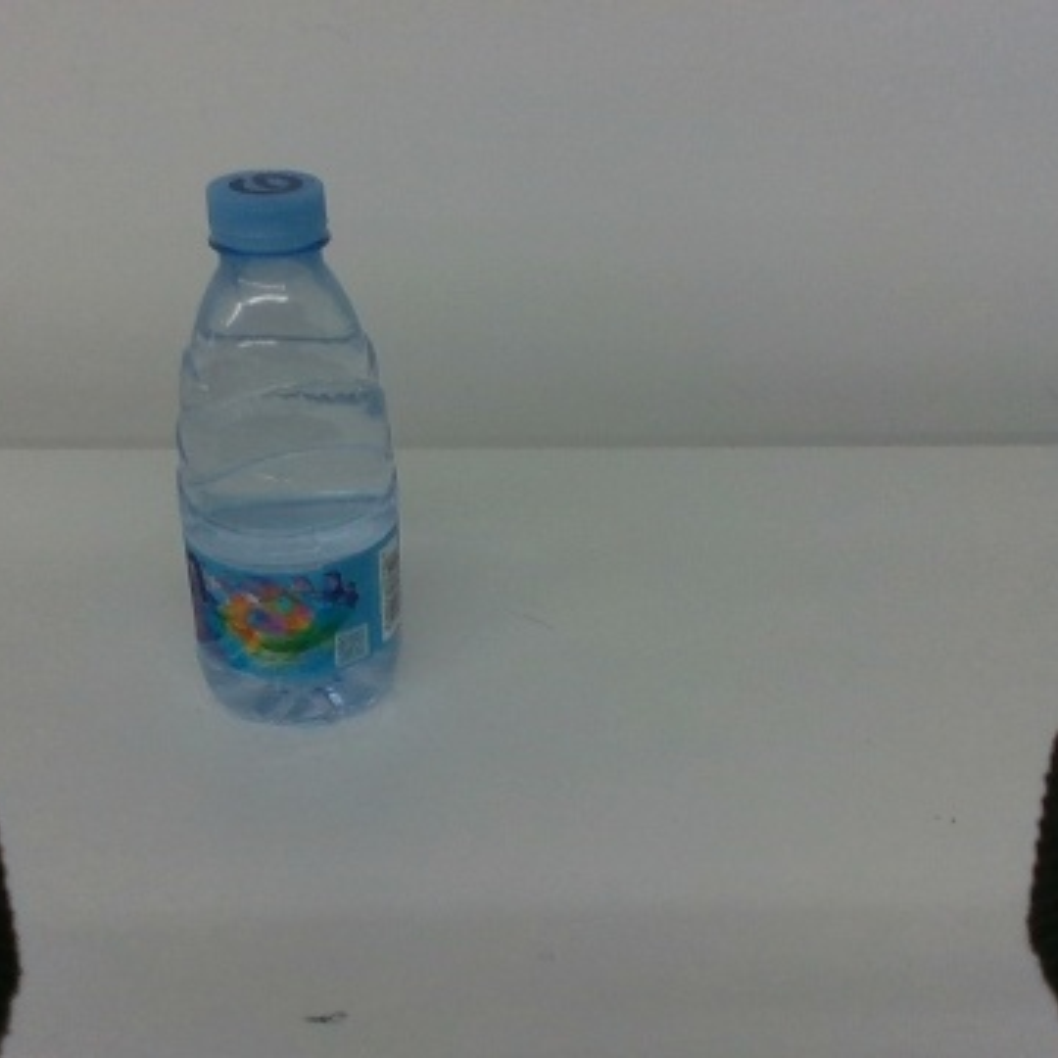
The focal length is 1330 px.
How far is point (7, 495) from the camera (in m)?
0.562
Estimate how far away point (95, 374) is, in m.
0.630
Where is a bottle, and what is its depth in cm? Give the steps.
Location: (283, 430)
Opposite edges: (273, 170), (296, 722)
Apparent span = sqrt((296 - 273)^2 + (722 - 170)^2) = 552 px
Actual span: about 16.0 cm
Depth = focal length * actual span / apparent span = 1330 * 16.0 / 552 = 38.6 cm
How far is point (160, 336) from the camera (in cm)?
62.1
